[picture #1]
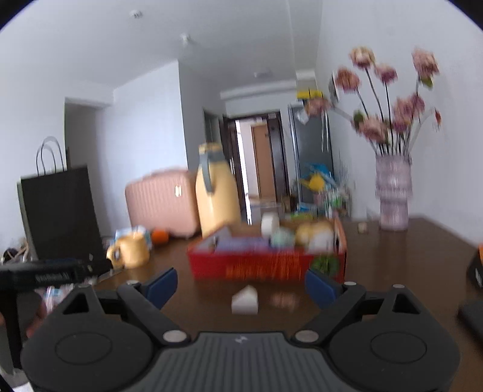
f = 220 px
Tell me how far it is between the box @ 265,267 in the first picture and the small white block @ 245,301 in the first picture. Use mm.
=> Approximately 91 millimetres.
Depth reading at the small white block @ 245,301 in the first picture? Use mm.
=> Looks like 349 millimetres.
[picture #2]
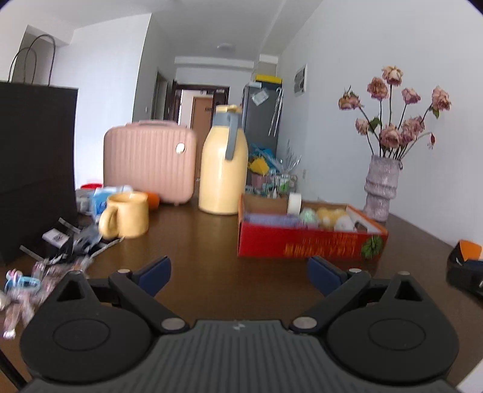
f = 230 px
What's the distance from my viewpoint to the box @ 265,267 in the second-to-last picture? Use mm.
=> The box @ 265,267 in the second-to-last picture sits about 420 millimetres away.
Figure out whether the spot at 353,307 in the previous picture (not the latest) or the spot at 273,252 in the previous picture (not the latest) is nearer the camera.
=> The spot at 353,307 in the previous picture (not the latest) is closest.
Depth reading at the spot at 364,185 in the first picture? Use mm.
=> Looks like 1594 millimetres.
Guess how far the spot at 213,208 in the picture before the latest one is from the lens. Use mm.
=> 697 millimetres or so.
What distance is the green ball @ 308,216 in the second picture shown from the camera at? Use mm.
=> 544 millimetres or so.
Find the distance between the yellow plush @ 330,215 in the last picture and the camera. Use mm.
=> I'd estimate 577 millimetres.
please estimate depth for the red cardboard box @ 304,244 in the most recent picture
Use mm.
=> Looks like 409 millimetres.
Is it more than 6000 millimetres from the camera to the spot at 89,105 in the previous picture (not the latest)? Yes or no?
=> No
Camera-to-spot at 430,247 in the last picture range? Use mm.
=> I'd estimate 506 millimetres.
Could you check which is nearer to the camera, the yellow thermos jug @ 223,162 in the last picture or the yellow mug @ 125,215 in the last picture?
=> It's the yellow mug.
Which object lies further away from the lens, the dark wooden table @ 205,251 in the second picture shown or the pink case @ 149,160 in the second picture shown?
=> That would be the pink case.
